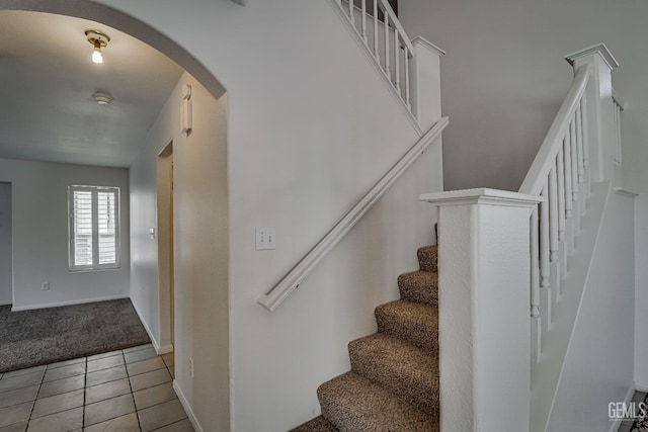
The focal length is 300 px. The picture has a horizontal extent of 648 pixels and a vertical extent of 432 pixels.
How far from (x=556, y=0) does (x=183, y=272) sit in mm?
3824

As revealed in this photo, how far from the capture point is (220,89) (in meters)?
1.47

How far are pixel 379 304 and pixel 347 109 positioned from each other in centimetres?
127

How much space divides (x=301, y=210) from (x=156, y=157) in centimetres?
233

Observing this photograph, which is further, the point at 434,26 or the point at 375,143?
the point at 434,26

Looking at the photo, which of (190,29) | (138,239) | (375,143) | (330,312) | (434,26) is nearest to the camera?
(190,29)

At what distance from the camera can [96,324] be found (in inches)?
166

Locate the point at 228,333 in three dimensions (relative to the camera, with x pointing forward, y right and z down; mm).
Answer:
(1443, -454, 558)

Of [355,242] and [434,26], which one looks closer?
[355,242]

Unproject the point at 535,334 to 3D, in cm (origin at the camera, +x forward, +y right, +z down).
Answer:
(128, 89, 50)

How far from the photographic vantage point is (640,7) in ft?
7.59

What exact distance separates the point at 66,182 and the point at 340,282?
19.0 feet

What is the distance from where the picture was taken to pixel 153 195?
3.33m

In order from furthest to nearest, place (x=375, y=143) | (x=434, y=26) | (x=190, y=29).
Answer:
1. (x=434, y=26)
2. (x=375, y=143)
3. (x=190, y=29)

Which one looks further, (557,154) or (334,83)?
(334,83)

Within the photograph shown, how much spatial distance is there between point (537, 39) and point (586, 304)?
8.08ft

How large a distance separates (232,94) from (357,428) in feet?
5.46

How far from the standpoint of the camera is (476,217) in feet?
2.93

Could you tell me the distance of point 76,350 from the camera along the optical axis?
11.0 feet

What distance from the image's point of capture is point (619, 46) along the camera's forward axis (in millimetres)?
2406

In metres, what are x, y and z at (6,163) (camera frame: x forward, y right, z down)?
(4.78, -4.99, -0.83)

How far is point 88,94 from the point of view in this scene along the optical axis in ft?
8.49

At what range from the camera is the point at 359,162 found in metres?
1.96
